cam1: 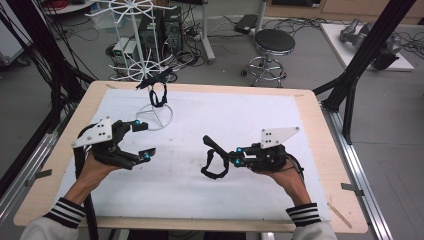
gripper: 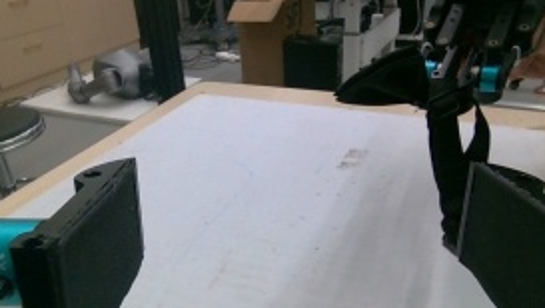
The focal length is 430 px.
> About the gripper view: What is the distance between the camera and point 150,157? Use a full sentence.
The depth of point 150,157 is 51.8 cm.
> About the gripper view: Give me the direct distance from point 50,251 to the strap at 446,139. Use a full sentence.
Between point 50,251 and the strap at 446,139, the distance is 24.8 cm.
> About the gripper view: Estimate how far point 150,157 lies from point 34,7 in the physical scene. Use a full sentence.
Between point 34,7 and point 150,157, the distance is 271.9 cm.
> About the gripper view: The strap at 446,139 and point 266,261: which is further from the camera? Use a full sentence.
From the camera's viewpoint, the farther of the strap at 446,139 and point 266,261 is point 266,261.
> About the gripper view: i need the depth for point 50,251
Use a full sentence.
The distance from the camera to point 50,251 is 6.1 cm.
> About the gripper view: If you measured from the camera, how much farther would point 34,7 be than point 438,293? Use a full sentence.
The difference in camera distance, point 34,7 minus point 438,293, is 237.1 cm.
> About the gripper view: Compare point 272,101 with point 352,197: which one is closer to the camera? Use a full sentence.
Of point 272,101 and point 352,197, the camera is closer to point 352,197.
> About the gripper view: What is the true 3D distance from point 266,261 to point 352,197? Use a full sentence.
Measured in 3D, the distance from point 266,261 to point 352,197 is 12.1 cm.
